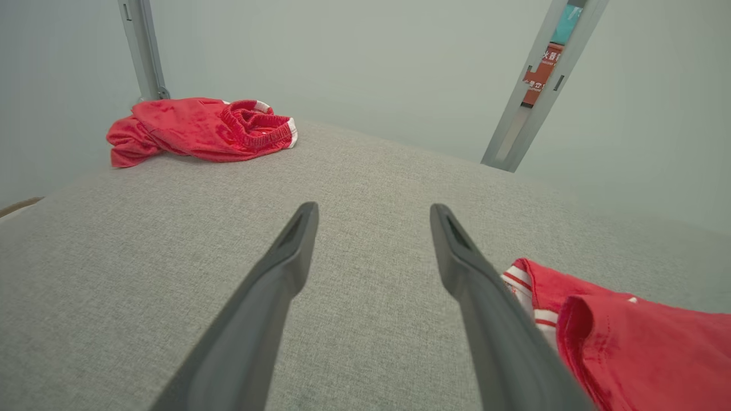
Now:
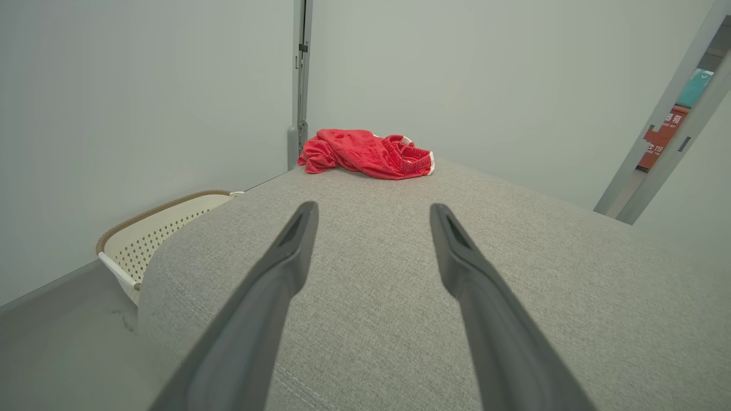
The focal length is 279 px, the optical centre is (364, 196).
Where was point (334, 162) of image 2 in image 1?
[155, 147]
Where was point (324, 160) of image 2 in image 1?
[136, 147]
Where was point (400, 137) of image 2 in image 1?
[251, 102]
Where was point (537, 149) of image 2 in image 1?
[427, 99]
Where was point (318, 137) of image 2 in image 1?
[133, 115]
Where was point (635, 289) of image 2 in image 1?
[504, 254]
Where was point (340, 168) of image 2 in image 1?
[167, 154]
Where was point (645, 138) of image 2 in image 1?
[525, 79]
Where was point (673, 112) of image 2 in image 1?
[548, 49]
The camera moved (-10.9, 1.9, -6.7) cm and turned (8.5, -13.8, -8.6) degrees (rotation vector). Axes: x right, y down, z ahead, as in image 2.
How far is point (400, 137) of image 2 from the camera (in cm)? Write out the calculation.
Same point in image 1: (251, 102)
Lens distortion: small
With the camera's turn undone = (251, 102) rotated by (-8.5, 13.8, 8.6) degrees = (337, 141)
Shift in x = 337 - 400 = -63 px
Pixels from centre = 337 - 364 = -27 px
Depth = (focal length * move right - pixels from centre * move ahead) / shift = (279 * (-10.9) - (-27) * (-6.7)) / (-63) = (-3041.1 - 180.9) / (-63) = -3222 / (-63) = 51.1 cm
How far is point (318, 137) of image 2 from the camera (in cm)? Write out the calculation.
Same point in image 1: (133, 115)
Lens distortion: too large to triangulate
Depth ≈ 48.3 cm
